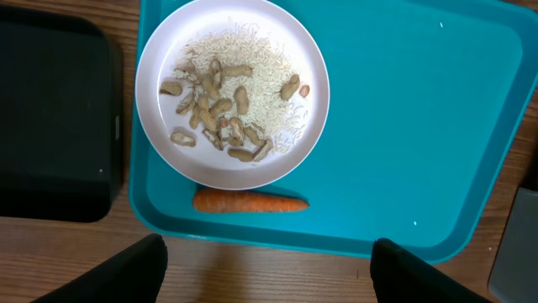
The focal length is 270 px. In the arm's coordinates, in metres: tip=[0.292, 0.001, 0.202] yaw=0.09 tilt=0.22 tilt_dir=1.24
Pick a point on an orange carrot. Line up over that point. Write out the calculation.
Orange carrot: pixel (213, 201)
Spot straight below the gripper: (251, 137)
Gap right in the picture: about -0.040 m
Gap up in the picture: about -0.066 m
Picture right, in the arm's axes = (cos(yaw), sin(yaw)) = (cos(0.09), sin(0.09)) = (0.996, 0.090)
Picture up, in the arm's axes = (-sin(yaw), cos(yaw)) = (-0.090, 0.996)
Move = gap right * picture right + gap up * picture up = -0.040 * (0.996, 0.090) + (-0.066) * (-0.090, 0.996) = (-0.034, -0.069) m
Goal = tip + move = (0.292, 0.001) + (-0.034, -0.069) = (0.258, -0.068) m
Length of the move = sqrt((-0.034)^2 + (-0.069)^2) = 0.077 m
Already lined up (within 0.02 m)? 0.077 >= 0.02, so no
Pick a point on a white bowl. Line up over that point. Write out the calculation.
White bowl: pixel (206, 164)
Spot straight below the gripper: (251, 137)
Gap right in the picture: about -0.048 m
Gap up in the picture: about -0.031 m
Picture right, in the arm's axes = (cos(yaw), sin(yaw)) = (cos(0.09), sin(0.09)) = (0.996, 0.090)
Picture up, in the arm's axes = (-sin(yaw), cos(yaw)) = (-0.090, 0.996)
Move = gap right * picture right + gap up * picture up = -0.048 * (0.996, 0.090) + (-0.031) * (-0.090, 0.996) = (-0.045, -0.035) m
Goal = tip + move = (0.292, 0.001) + (-0.045, -0.035) = (0.247, -0.034) m
Length of the move = sqrt((-0.045)^2 + (-0.035)^2) = 0.057 m
Already lined up (within 0.02 m)? 0.057 >= 0.02, so no
